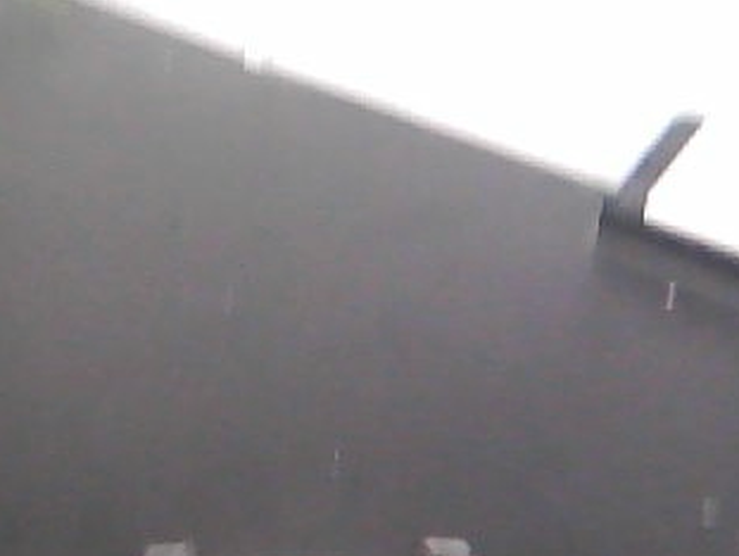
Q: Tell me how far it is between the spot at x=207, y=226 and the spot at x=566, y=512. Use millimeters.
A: 354 millimeters
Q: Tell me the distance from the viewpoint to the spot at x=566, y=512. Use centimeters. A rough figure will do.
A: 55 centimeters
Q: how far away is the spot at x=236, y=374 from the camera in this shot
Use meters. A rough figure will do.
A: 0.63 meters
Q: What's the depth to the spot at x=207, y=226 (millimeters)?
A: 800 millimeters
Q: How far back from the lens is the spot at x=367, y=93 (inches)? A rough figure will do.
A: 41 inches
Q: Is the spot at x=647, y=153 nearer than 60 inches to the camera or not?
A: Yes
